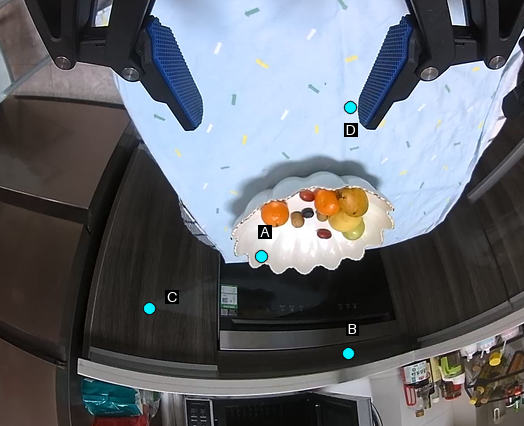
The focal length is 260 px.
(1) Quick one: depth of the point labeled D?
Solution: About 29 cm
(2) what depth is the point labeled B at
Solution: About 64 cm
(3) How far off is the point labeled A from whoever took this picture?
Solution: About 51 cm
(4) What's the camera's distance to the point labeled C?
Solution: About 56 cm
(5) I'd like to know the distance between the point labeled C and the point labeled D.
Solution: About 60 cm
